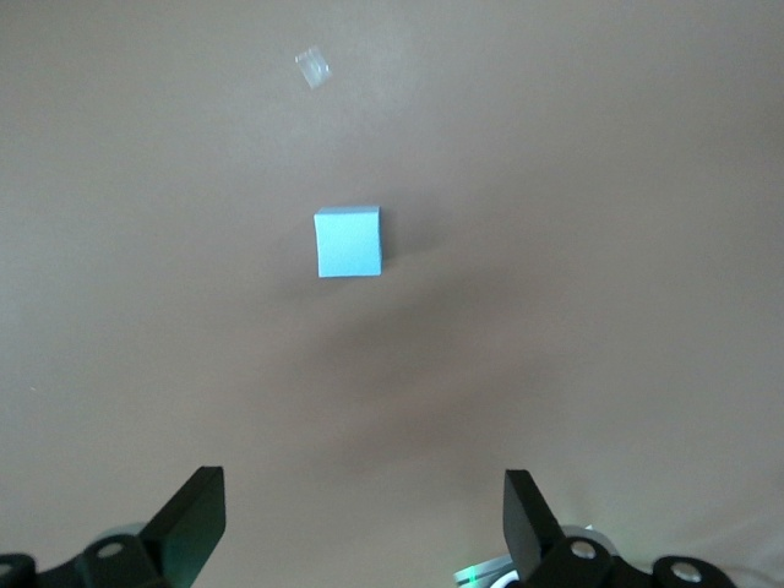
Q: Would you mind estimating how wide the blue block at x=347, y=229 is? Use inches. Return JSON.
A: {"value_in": 2.3}
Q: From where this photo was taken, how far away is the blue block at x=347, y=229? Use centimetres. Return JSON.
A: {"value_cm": 44.1}
